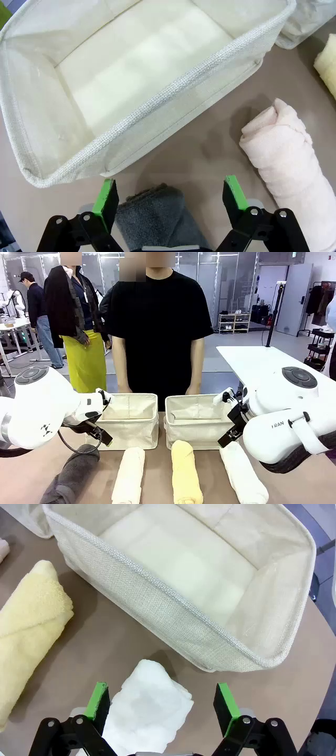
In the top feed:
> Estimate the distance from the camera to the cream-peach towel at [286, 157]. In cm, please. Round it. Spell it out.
seventeen centimetres
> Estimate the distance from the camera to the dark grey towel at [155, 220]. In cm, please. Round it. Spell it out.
seventeen centimetres
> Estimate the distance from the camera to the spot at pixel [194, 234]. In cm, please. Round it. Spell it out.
eighteen centimetres
